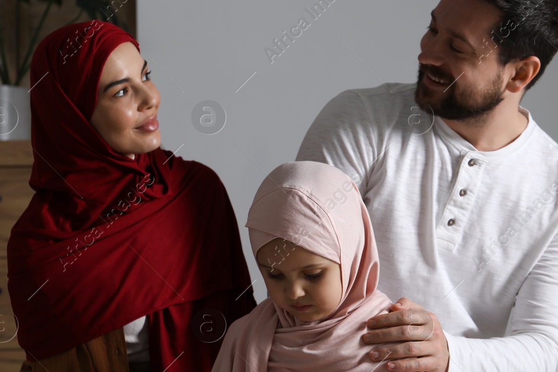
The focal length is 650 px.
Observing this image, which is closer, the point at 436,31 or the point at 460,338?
the point at 460,338

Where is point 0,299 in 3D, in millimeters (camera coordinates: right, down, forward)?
(-1133, 462, 2671)

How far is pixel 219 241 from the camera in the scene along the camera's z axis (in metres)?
1.63

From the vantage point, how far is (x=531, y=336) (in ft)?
5.14

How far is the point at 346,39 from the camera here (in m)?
2.90

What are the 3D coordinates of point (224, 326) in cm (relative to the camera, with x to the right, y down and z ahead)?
(-14, 35, 159)

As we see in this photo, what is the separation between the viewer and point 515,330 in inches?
64.6

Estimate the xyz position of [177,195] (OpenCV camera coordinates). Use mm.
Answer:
(-254, 25, 1646)

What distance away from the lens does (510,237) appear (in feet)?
5.41

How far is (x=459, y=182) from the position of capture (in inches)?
64.6

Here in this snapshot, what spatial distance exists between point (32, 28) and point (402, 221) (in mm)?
2402

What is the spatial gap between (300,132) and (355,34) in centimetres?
51

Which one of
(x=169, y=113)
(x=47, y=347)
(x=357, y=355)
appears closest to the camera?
(x=357, y=355)

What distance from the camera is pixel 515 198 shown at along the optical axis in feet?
5.42

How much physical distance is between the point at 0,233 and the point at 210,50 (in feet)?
3.80

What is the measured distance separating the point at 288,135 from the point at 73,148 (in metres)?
1.42

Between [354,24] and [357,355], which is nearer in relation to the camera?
[357,355]

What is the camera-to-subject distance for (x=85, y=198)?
61.6 inches

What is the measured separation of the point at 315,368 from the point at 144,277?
0.48 meters

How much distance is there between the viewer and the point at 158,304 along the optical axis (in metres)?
1.50

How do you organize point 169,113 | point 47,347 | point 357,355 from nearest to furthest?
point 357,355
point 47,347
point 169,113

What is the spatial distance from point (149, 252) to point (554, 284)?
3.39 feet
